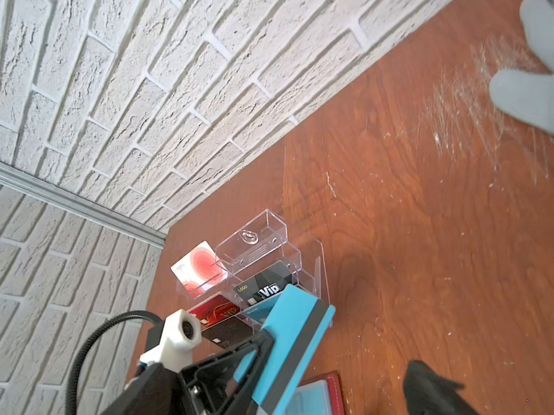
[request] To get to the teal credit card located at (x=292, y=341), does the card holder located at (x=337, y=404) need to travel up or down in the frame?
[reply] Up.
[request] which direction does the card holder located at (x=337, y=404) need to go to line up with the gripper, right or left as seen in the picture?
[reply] Left.
